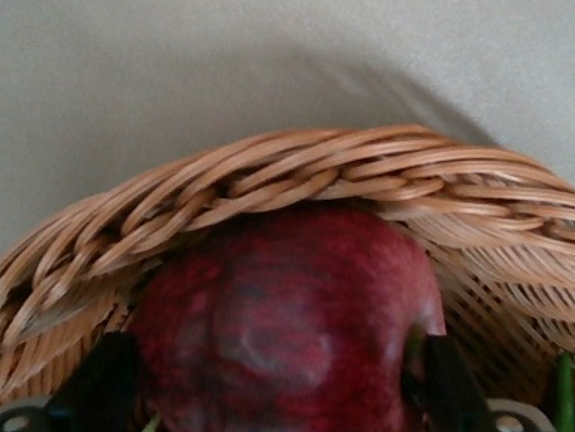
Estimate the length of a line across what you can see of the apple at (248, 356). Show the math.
Real span ~ 6.4 cm
Edge pixels: (140, 356), (402, 356)
Apparent span = 402 - 140 = 262 px
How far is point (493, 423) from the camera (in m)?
0.109
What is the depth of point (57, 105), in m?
0.182
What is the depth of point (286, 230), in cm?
13.9
